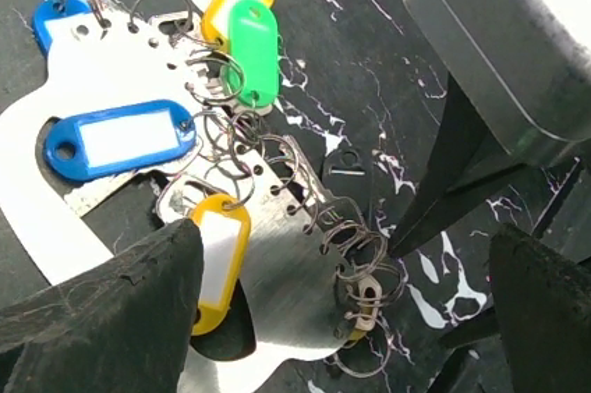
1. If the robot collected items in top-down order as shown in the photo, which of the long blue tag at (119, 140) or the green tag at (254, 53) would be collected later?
the long blue tag
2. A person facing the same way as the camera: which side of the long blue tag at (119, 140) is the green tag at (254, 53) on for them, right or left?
right
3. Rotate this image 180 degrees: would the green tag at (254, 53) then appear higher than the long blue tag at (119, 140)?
no
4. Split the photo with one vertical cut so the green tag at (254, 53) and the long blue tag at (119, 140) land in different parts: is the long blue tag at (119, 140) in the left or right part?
left
